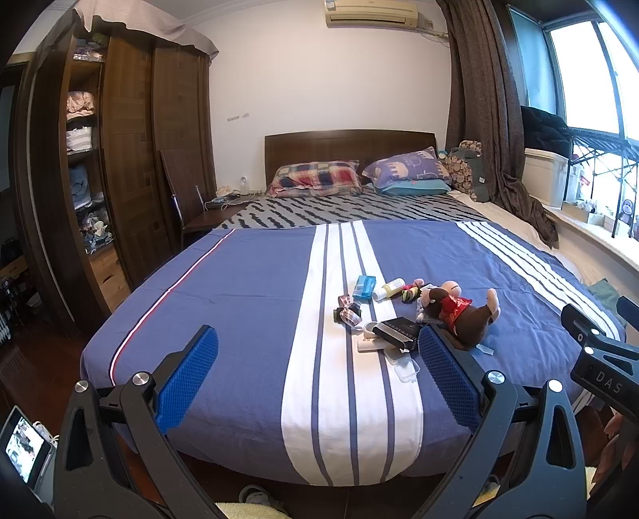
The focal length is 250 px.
Q1. Does the photo show a bed? (yes/no)
A1. Yes

Q2. Distance between pixel [144, 146] and pixel [198, 158] please
Measure in centimetres. Just the number.
A2. 70

